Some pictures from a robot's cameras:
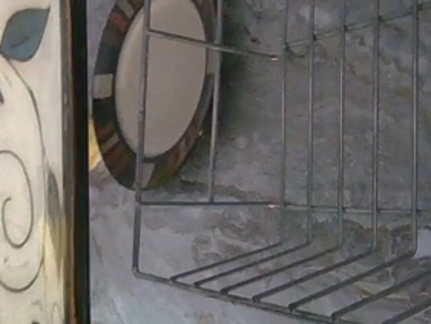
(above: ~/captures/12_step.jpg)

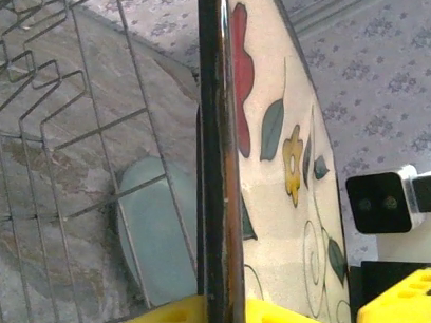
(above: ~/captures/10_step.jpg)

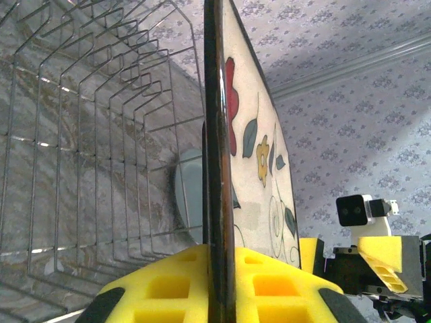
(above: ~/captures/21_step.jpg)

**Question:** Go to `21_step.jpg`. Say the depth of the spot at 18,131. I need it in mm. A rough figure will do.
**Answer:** Estimated at 290 mm.

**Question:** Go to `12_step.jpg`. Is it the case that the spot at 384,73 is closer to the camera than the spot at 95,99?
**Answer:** yes

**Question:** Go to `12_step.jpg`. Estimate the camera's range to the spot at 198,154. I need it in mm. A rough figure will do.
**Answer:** Maybe 533 mm.

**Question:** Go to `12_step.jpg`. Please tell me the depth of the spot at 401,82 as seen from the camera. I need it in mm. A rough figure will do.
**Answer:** Estimated at 377 mm.

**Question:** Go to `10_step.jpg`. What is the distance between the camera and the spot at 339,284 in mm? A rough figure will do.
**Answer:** It's roughly 223 mm from the lens.

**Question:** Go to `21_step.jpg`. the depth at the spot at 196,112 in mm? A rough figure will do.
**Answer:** About 720 mm from the camera.

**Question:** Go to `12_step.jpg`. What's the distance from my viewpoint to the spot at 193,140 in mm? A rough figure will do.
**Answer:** Its depth is about 508 mm.

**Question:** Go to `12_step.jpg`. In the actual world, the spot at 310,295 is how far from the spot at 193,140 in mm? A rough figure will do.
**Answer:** Around 164 mm, point to point.

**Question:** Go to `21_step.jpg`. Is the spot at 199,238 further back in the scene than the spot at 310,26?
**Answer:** no

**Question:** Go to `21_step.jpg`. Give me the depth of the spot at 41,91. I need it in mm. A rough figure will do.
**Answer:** 327 mm, roughly.

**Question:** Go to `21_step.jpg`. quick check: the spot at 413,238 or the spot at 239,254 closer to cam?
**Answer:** Going with the spot at 239,254.

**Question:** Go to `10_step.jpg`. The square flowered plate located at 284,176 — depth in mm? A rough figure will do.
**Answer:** It's 146 mm away.

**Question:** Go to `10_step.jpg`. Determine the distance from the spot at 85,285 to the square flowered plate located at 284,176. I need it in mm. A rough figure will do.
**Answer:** Somewhere around 333 mm.

